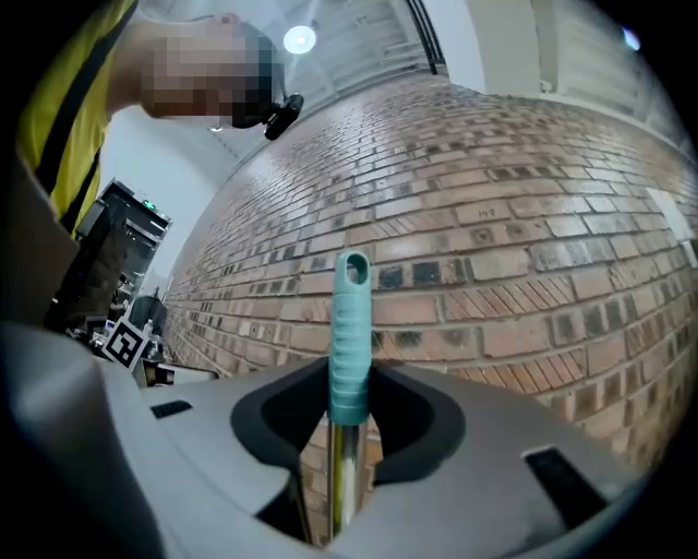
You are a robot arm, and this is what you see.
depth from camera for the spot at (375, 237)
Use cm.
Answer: I'd estimate 35.9 centimeters.
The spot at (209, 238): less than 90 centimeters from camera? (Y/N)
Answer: N
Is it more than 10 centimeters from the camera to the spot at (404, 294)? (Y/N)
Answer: Y
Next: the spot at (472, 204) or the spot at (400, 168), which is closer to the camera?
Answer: It looks like the spot at (472, 204) is nearer.
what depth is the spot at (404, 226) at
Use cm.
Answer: Around 33.8 centimeters.
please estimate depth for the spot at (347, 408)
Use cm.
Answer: It's 8.8 centimeters away.
